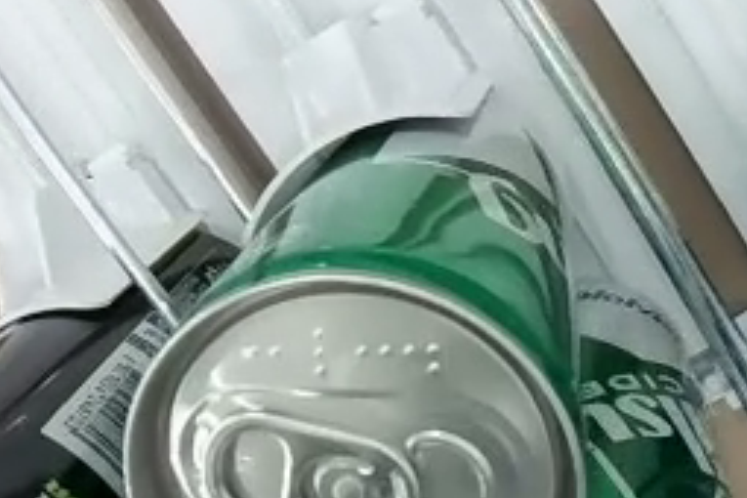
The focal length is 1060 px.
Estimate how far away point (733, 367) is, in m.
0.252
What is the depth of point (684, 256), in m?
0.241
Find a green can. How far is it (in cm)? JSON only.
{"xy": [352, 435], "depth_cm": 10.9}
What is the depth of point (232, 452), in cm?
11.3
